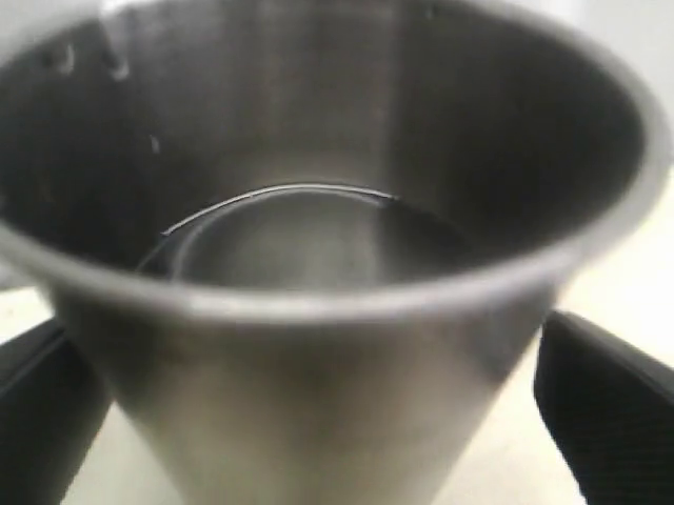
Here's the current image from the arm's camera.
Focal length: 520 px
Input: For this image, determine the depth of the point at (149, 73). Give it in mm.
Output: About 104 millimeters.
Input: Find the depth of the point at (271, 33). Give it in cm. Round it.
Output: About 11 centimeters.
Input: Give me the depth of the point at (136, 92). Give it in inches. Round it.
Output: About 4 inches.
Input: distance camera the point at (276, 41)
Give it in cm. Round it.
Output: About 11 centimeters.
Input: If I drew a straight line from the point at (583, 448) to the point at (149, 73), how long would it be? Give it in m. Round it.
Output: About 0.11 meters.
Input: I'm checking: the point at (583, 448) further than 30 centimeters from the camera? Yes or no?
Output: No.
